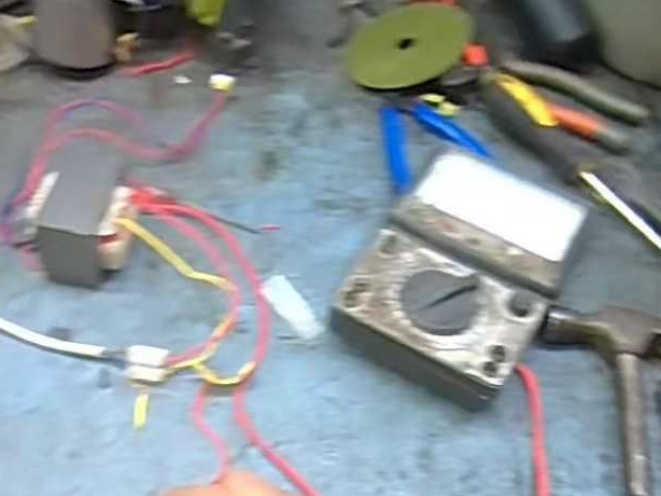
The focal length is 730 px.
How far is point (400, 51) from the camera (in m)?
0.60
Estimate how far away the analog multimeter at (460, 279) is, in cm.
46.0
